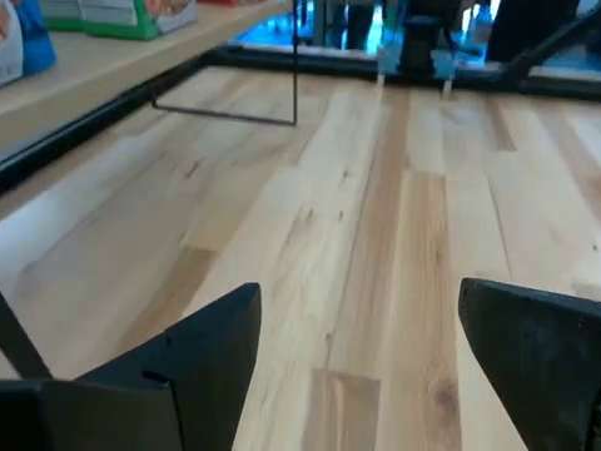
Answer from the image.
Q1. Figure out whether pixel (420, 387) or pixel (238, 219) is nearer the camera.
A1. pixel (420, 387)

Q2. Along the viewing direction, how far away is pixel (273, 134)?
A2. 509 millimeters

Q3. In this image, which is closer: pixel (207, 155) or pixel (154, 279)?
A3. pixel (154, 279)

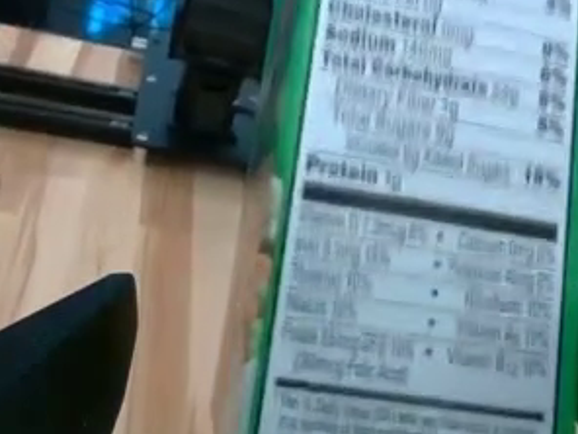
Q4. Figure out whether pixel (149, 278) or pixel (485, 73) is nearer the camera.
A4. pixel (485, 73)

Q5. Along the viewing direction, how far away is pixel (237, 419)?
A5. 80 millimeters

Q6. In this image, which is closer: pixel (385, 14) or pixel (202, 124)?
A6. pixel (385, 14)

